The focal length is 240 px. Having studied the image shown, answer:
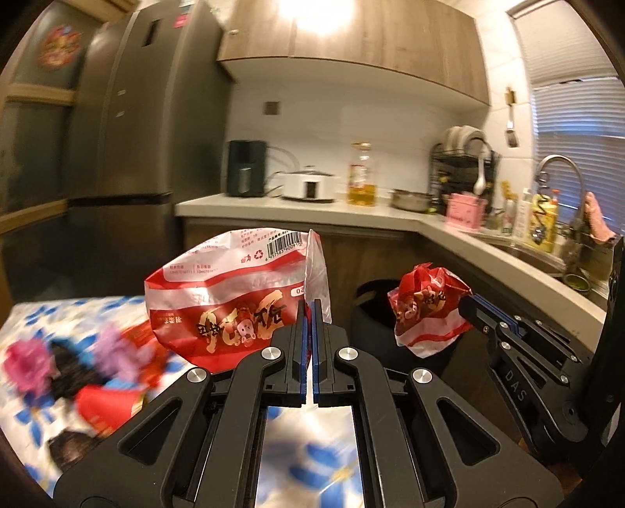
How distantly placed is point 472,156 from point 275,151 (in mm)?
1109

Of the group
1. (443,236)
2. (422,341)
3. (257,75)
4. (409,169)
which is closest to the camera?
(422,341)

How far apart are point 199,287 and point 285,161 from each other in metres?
1.299

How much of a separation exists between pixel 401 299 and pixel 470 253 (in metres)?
0.507

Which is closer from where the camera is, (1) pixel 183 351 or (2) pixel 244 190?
(1) pixel 183 351

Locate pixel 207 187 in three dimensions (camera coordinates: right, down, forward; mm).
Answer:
(-532, -317, 1125)

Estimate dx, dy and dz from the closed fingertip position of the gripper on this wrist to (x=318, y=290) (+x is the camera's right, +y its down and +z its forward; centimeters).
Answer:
(0.5, -1.1, 0.8)

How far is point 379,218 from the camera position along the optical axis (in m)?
0.871

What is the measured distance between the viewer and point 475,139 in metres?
0.943

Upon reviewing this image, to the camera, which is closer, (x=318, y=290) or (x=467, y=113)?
(x=318, y=290)

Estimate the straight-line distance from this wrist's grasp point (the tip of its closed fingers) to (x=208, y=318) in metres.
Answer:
0.066

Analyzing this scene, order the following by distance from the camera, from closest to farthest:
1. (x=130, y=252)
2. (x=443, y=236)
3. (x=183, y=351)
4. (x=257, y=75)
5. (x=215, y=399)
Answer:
(x=215, y=399) < (x=183, y=351) < (x=443, y=236) < (x=130, y=252) < (x=257, y=75)

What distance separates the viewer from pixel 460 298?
0.157m

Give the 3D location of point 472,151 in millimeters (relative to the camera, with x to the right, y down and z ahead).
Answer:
(864, -515, 968)

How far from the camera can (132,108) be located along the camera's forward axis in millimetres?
600

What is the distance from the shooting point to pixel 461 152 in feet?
3.252

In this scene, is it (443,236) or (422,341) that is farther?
(443,236)

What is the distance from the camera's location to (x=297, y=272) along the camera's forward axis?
0.141 m

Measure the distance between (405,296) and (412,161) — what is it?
1441 millimetres

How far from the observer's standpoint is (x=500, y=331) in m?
0.105

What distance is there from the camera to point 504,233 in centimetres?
83.2

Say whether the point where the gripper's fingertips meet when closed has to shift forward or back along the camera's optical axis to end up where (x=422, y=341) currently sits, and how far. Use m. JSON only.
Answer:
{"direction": "forward", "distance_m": 0.042}

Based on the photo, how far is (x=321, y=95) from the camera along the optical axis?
1.230m

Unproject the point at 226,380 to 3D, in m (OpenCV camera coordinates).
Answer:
(-0.031, 0.048, 0.074)

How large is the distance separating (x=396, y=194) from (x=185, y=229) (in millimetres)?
1070

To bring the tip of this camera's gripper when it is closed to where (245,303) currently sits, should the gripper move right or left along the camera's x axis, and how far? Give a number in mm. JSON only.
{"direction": "left", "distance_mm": 40}

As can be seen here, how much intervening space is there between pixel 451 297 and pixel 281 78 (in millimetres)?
1462
